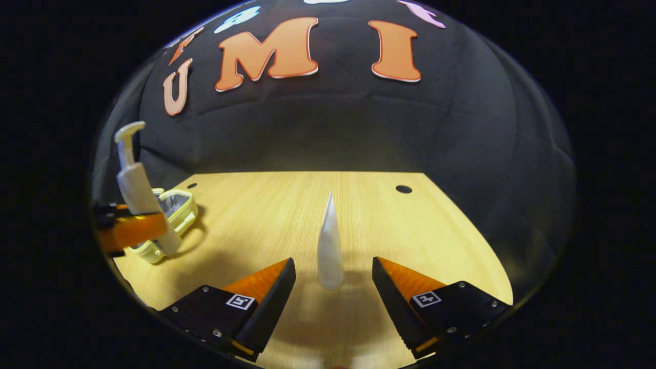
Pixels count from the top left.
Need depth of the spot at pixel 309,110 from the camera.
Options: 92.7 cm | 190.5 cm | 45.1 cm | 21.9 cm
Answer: 45.1 cm
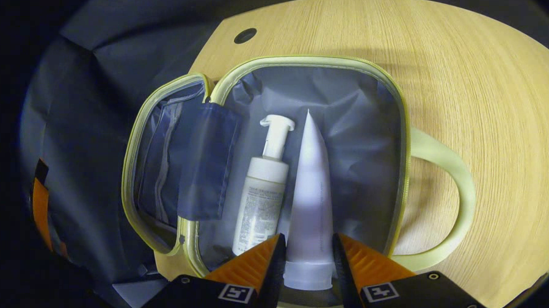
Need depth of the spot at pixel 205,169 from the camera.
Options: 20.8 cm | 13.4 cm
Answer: 20.8 cm
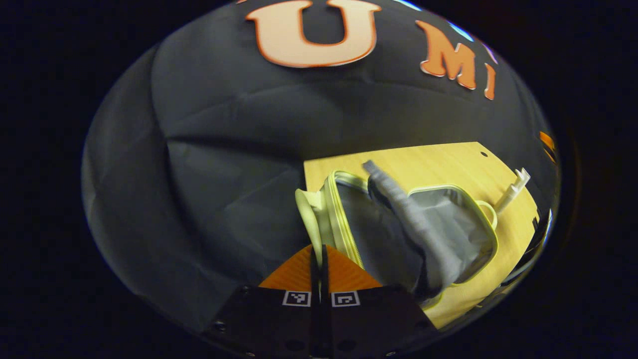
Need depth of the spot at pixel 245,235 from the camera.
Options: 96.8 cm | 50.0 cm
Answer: 50.0 cm
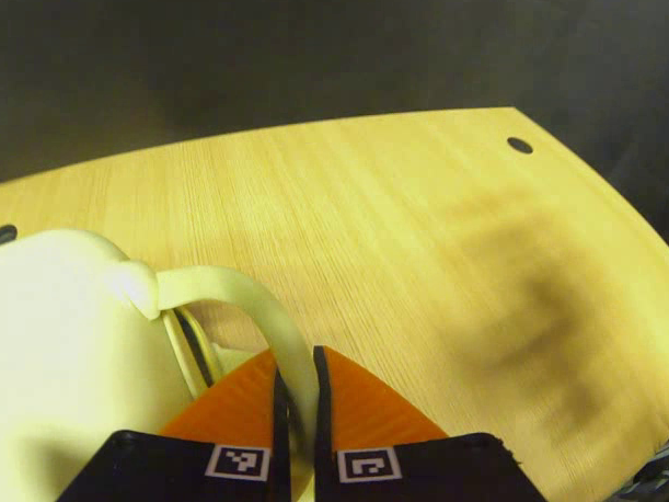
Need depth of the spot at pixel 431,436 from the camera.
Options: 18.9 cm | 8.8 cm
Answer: 8.8 cm
